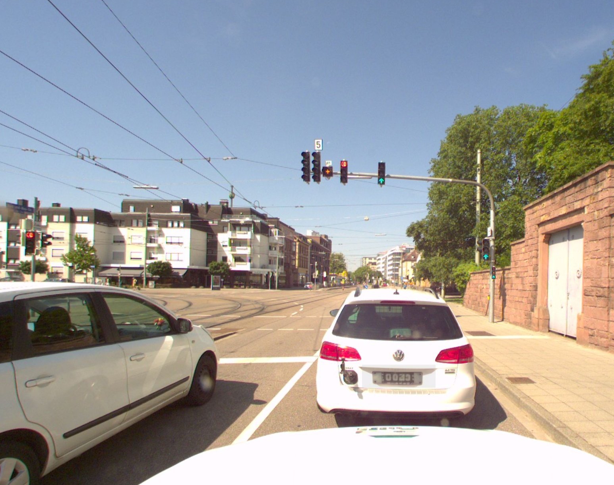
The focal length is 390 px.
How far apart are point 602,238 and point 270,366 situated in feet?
23.4

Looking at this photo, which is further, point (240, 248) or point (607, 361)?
point (240, 248)

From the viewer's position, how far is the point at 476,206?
75.5 ft

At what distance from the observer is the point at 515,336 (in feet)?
30.5

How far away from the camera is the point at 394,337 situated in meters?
3.54

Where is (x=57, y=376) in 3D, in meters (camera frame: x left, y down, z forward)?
(1.67, 0.93, 2.97)

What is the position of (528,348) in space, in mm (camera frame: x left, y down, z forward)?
(-4715, 2209, 7325)

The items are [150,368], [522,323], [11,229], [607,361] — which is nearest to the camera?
[150,368]

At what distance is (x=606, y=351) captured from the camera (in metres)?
6.62

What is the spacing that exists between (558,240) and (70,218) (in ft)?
247

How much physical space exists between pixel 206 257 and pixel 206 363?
72.7m

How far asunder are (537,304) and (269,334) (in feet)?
26.3

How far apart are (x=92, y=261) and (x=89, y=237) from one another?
1169 cm

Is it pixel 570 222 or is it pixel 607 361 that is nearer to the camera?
pixel 607 361

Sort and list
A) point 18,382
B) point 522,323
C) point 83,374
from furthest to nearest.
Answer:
point 522,323 > point 83,374 > point 18,382

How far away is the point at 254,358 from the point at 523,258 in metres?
9.22

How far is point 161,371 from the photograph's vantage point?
4.13m

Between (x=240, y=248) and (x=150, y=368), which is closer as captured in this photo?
(x=150, y=368)

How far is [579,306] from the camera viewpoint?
27.3 feet

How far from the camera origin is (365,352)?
360cm

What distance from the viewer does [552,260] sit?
1000 centimetres

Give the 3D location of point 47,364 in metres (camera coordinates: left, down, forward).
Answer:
(1.72, 0.84, 2.95)

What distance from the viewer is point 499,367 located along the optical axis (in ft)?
18.7
